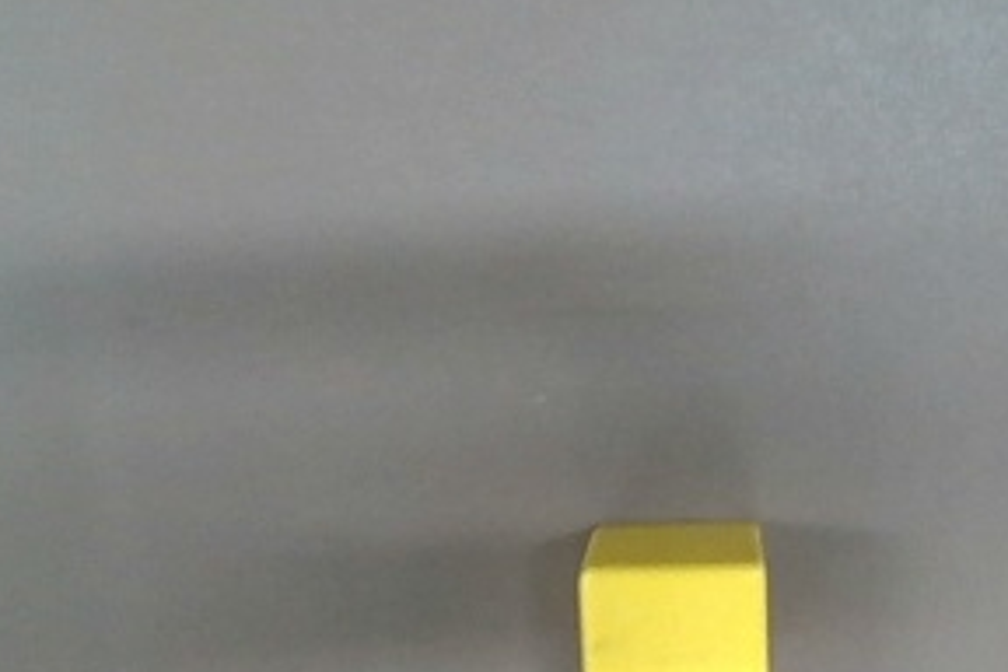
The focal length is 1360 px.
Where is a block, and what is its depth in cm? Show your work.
Location: (670, 635)
Endpoints: (579, 635), (768, 635)
Size in pixels = 768 - 579 = 189 px
True size: about 5.0 cm
Distance = focal length * true size / size in pixels = 1360 * 5.0 / 189 = 36.0 cm
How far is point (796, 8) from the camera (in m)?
0.373
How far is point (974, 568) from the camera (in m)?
0.399
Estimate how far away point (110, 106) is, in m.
0.382
